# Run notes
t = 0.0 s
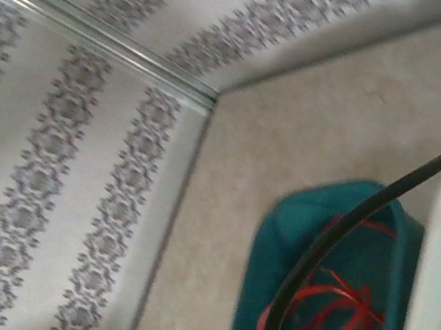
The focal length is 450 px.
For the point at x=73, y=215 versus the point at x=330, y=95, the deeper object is the point at x=73, y=215.
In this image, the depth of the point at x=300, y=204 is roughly 38.9 centimeters.
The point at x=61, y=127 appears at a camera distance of 71.4 centimeters.
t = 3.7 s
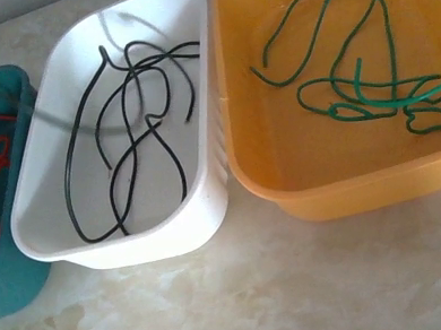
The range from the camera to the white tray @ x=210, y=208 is 30.9 centimeters.
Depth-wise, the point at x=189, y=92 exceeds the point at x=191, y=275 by 9.2 centimeters.
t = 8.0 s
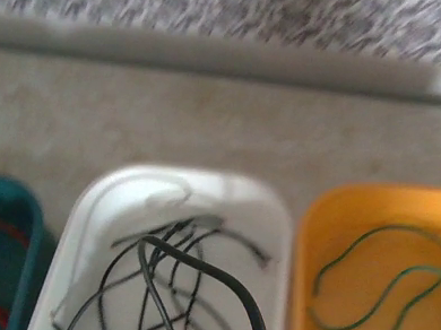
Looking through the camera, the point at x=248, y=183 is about 34.0 centimeters away.
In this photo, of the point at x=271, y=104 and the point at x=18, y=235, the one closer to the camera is the point at x=18, y=235.
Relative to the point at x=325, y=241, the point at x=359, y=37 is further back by 7.2 centimeters.
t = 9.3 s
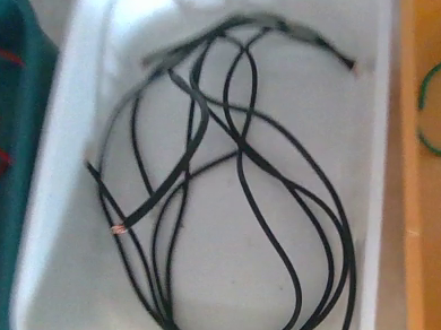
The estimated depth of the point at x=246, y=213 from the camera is 26.1 centimeters.
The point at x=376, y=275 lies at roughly 17.7 centimeters from the camera.
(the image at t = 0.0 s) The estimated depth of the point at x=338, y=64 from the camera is 52.8 centimeters.
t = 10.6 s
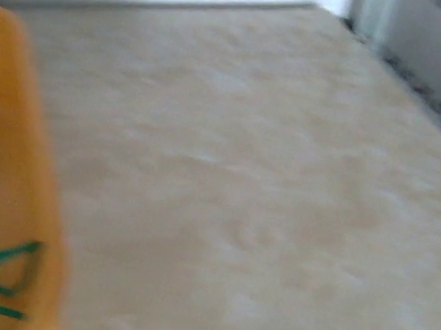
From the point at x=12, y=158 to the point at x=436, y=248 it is 24.1 centimeters.
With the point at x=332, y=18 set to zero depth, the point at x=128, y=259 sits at -24.3 centimeters.
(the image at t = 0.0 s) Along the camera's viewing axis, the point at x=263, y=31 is 58.8 centimeters out.
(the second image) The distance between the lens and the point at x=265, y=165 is 32.4 centimeters.
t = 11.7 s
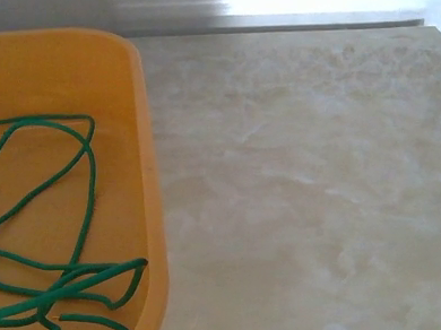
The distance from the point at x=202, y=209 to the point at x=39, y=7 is 29.5 centimeters.
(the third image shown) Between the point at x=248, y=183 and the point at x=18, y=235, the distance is 20.6 centimeters.
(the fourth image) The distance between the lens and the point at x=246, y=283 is 25.0 centimeters.
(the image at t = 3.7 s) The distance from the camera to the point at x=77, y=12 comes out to 58.7 centimeters.
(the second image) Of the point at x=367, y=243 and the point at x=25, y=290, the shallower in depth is the point at x=367, y=243.
